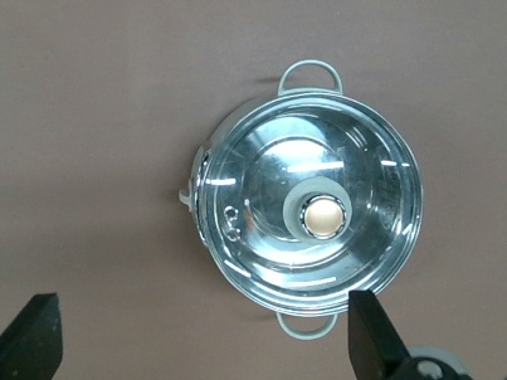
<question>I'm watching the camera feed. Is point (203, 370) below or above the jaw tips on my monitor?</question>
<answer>below</answer>
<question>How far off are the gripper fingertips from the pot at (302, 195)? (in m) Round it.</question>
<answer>0.33 m</answer>
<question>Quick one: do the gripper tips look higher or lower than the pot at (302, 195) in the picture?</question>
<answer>lower</answer>
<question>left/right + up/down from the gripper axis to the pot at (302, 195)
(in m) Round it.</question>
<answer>0.08 m right and 0.05 m down</answer>
